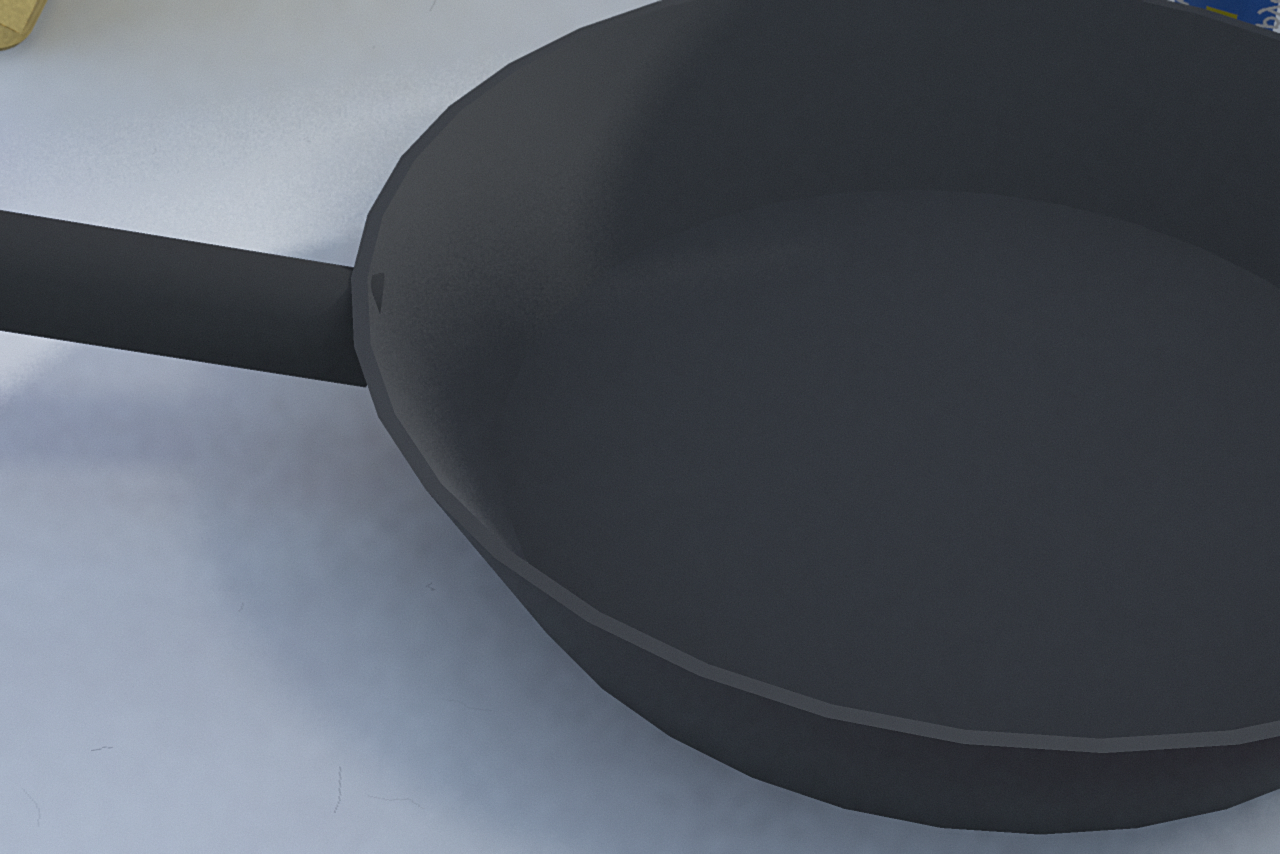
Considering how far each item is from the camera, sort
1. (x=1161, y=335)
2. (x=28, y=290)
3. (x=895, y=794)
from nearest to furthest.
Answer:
1. (x=895, y=794)
2. (x=28, y=290)
3. (x=1161, y=335)

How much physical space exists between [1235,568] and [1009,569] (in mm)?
43

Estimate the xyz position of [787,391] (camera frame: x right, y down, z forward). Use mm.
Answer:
(30, -7, 513)

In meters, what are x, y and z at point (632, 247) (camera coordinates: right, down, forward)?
(-0.002, -0.039, 0.548)

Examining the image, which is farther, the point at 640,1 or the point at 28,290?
the point at 640,1

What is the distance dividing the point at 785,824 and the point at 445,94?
0.240 meters

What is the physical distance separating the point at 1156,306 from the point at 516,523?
0.153m

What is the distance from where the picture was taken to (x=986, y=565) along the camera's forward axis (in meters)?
0.474

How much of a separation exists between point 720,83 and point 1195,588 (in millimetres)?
161

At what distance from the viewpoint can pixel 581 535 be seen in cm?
47.7

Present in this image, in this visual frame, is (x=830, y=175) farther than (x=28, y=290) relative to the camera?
Yes

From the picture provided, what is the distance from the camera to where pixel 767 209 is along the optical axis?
0.564 m

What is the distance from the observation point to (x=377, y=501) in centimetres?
48.9

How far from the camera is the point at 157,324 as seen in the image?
1.515ft

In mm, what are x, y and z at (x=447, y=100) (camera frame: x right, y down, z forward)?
(-46, -78, 603)

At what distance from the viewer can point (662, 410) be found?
50.7 centimetres

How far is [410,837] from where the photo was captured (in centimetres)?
42.3

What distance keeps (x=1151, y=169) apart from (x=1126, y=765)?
208 millimetres

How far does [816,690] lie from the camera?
17.61 inches

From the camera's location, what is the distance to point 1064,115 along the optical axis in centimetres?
56.6

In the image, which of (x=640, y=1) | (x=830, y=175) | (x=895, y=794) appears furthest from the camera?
(x=640, y=1)

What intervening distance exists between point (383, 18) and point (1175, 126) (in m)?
0.199
